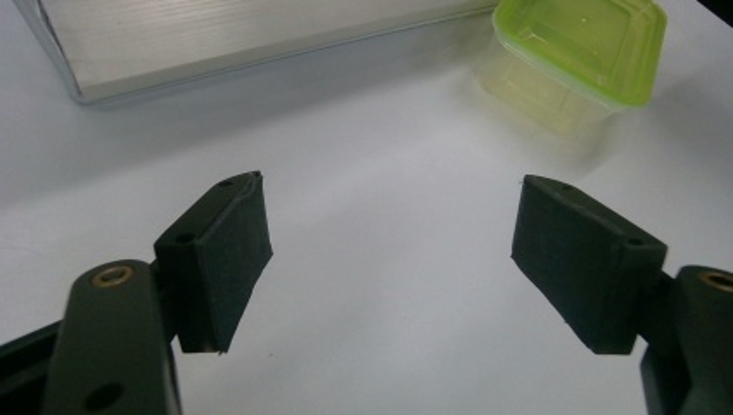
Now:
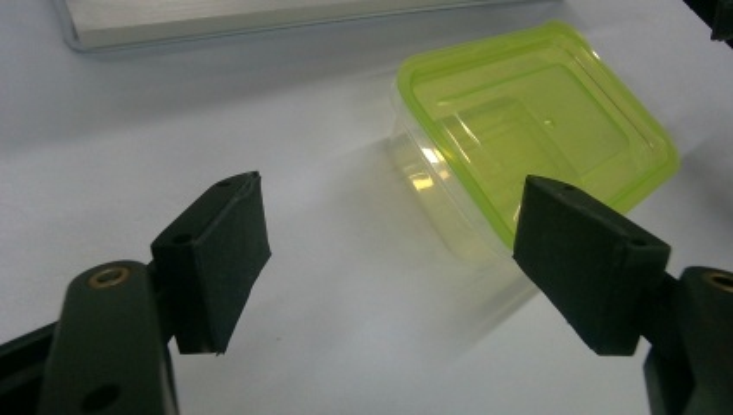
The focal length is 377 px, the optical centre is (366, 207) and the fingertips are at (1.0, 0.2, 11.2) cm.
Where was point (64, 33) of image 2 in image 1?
[69, 90]
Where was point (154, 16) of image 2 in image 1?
[149, 66]
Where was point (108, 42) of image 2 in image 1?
[107, 93]
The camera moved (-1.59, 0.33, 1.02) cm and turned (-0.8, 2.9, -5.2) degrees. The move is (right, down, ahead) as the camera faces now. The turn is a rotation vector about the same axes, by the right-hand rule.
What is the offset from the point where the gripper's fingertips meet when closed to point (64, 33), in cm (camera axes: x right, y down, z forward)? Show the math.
In image 1: (69, 90)
Lens distortion: small
Without the rotation = (69, 90) rotated by (0.8, -2.9, 5.2) degrees = (48, 50)
Parallax in y = 50 - 33 = 17 px
Pixels from centre = 50 - 207 = -157 px
Depth = (focal length * move down - pixels from centre * move ahead) / parallax = (377 * 0.33 - (-157) * 1.02) / 17 = (124.41 - (-160.14)) / 17 = 284.55 / 17 = 16.7 cm
Right of the camera: about -13.5 cm
Down from the camera: about -7.8 cm
Offset = (right, down, depth) - fingertips = (-13.5, -7.8, 16.7) - (1.0, 0.2, 11.2) = (-14.5, -8.0, 5.5) cm
If I closed now, would that point be between the fingertips? no
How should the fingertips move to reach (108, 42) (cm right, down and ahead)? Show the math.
In image 1: (107, 93)
Lens distortion: small
Without the rotation = (107, 93) rotated by (0.8, -2.9, 5.2) degrees = (89, 58)
Parallax in x = 89 - 108 = -19 px
Pixels from centre = 89 - 366 = -277 px
Depth = (focal length * move right - pixels from centre * move ahead) / parallax = (377 * (-1.59) - (-277) * 1.02) / (-19) = (-599.43 - (-282.54)) / (-19) = -316.89 / (-19) = 16.7 cm
Right of the camera: about -11.6 cm
Down from the camera: about -7.4 cm
Offset = (right, down, depth) - fingertips = (-11.6, -7.4, 16.7) - (1.0, 0.2, 11.2) = (-12.6, -7.6, 5.5) cm
If I closed now, would that point be between the fingertips? no
